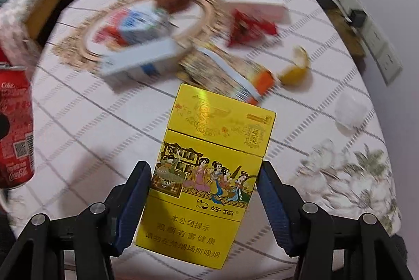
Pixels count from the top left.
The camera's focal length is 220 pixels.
Prompt: Grasp planning: width of the yellow cigarette pack located at x=208, y=180 in millimetres?
Response: about 52 millimetres

Prompt: I want to know how far the milk carton located at x=139, y=25 is from the camera. In millimetres, please.
Response: about 281 millimetres

Prompt: What distance is the snack bag located at x=229, y=76 from the camera at in millimetres?
Response: about 233 millimetres

